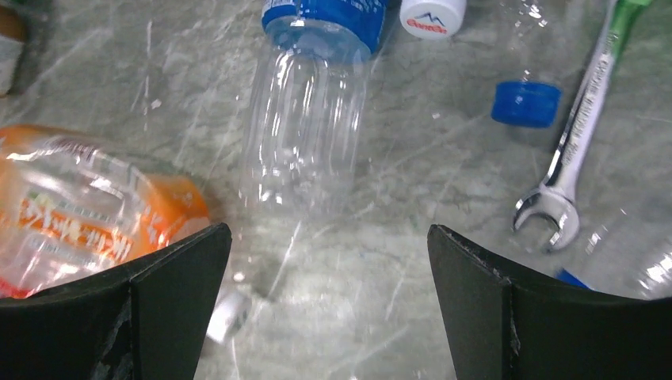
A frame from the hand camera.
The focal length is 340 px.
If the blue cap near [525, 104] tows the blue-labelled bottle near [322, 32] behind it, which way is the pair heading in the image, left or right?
right
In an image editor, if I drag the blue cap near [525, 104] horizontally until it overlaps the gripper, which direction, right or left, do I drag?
left
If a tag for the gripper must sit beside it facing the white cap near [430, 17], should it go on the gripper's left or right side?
right
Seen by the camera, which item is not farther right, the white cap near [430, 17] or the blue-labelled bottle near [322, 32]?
the blue-labelled bottle
